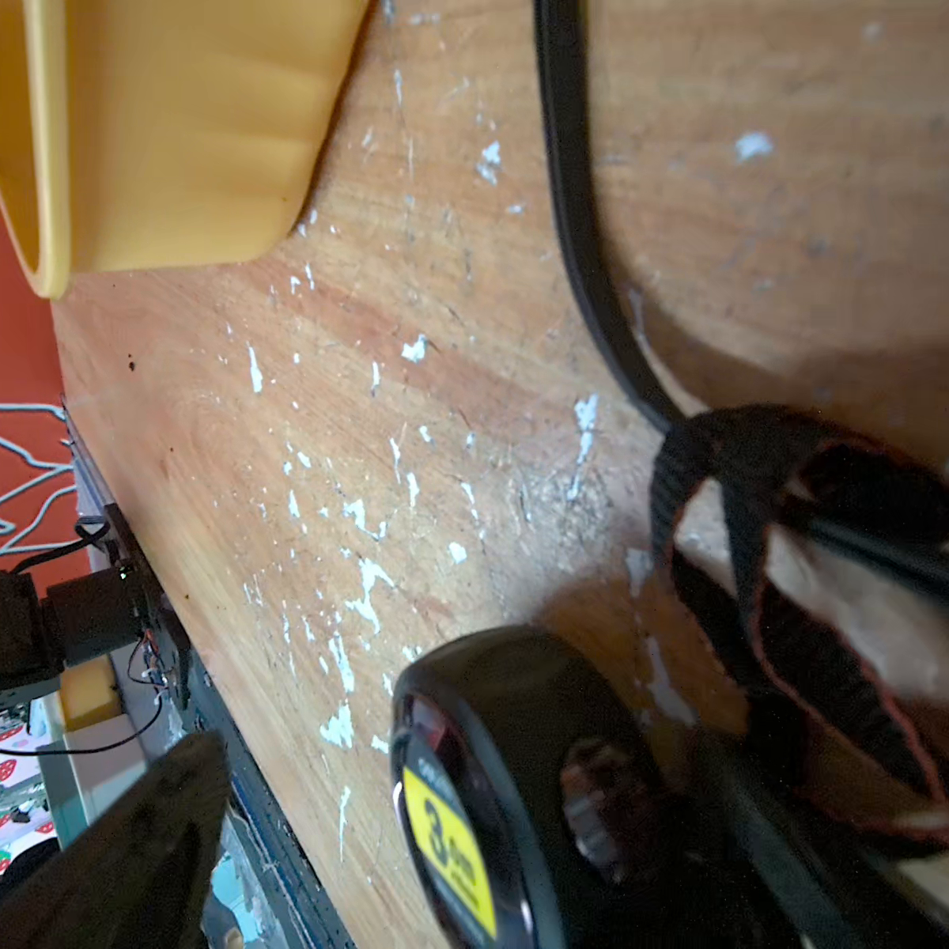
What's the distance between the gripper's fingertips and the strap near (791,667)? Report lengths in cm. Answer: 5.5 centimetres in a straight line.
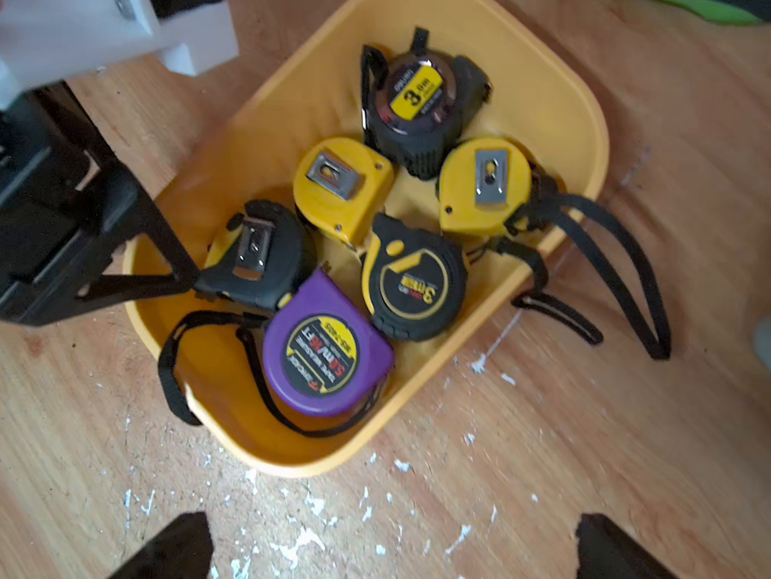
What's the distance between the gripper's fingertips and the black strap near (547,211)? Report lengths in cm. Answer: 15.7 centimetres in a straight line.
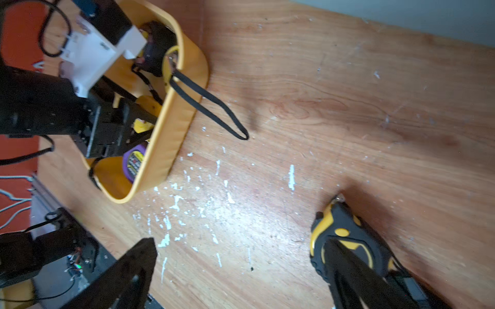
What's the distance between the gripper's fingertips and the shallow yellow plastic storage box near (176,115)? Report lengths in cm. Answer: 17.6 centimetres in a straight line.
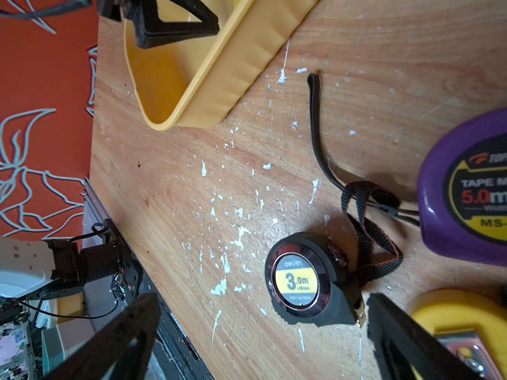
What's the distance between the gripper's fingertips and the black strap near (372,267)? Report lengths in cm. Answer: 8.8 centimetres in a straight line.
